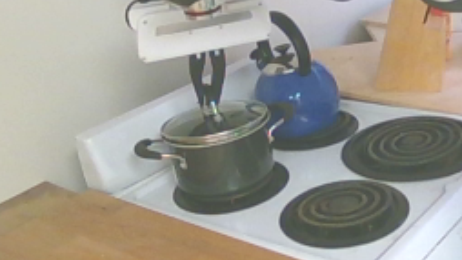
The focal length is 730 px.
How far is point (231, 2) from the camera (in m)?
1.04
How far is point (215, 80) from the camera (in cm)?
110.6
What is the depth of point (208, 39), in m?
1.06
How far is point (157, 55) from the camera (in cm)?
104.2
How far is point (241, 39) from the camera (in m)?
1.08
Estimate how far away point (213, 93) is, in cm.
111.6
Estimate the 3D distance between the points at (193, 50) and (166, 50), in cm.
3.9
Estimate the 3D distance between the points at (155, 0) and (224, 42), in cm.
11.7
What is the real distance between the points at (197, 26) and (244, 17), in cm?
7.1
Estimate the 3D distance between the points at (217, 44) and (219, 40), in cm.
0.6
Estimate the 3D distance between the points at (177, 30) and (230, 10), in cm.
8.0
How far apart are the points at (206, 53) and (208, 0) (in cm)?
10.0
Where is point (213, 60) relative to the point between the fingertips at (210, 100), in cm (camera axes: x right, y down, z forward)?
1.3, -5.9, -4.5
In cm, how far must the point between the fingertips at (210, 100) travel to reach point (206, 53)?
8.8
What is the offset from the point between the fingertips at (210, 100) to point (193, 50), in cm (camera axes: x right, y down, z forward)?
-1.1, -7.2, -7.3
